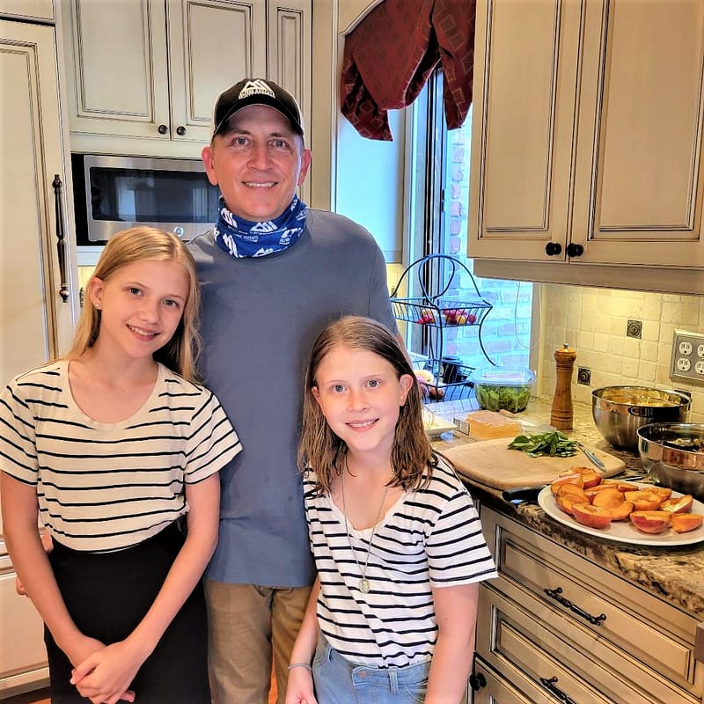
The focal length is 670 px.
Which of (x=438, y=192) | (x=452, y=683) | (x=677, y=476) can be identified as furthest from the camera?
(x=438, y=192)

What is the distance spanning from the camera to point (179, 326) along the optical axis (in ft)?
4.26

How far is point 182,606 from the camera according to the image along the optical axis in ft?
4.26

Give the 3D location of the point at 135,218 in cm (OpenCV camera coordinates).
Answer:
(-79, -48, 244)

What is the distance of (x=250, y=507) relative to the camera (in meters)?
1.32

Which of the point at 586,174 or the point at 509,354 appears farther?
the point at 509,354

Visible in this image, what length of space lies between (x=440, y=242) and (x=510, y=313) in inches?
18.8

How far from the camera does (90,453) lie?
122 centimetres

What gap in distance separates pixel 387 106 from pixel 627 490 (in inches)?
69.9

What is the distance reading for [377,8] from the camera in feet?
8.20

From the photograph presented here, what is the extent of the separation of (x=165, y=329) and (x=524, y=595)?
0.92 meters

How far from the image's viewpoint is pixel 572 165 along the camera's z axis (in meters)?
1.55

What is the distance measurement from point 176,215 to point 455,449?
4.76ft

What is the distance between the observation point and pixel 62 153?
211cm

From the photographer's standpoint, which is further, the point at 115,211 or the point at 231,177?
the point at 115,211

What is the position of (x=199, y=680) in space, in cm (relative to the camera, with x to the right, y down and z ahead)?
(-30, 65, 133)

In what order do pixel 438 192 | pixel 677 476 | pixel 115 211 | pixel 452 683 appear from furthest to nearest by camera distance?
pixel 438 192
pixel 115 211
pixel 677 476
pixel 452 683

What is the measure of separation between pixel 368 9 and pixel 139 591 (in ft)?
7.08

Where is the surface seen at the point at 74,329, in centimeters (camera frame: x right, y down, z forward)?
(-91, -7, 221)

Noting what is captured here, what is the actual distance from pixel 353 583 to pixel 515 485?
17.6 inches

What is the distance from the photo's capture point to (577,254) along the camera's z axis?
1.56m

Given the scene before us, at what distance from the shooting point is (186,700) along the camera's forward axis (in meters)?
1.32
